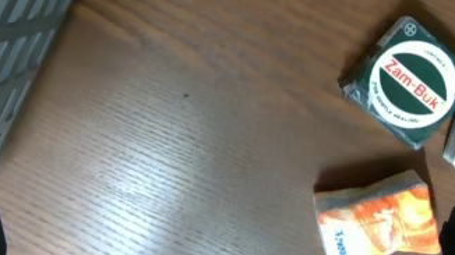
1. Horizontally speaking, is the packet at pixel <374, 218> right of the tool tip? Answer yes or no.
Yes.
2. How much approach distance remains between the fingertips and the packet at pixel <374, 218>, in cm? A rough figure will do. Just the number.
15
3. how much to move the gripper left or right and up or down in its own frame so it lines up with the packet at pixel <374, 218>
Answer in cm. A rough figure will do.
right: 10 and down: 14
